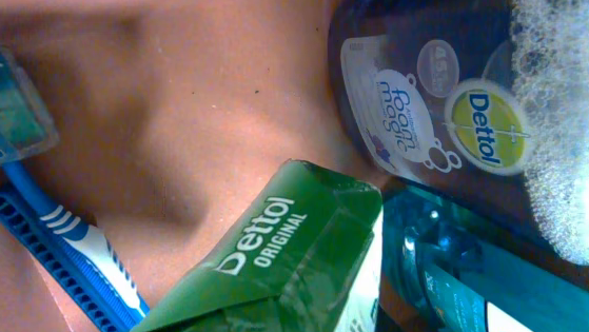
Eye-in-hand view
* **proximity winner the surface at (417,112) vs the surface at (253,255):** the surface at (253,255)
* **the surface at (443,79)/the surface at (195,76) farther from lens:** the surface at (195,76)
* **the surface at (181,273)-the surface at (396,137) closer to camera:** the surface at (396,137)
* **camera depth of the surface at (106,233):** 14 cm
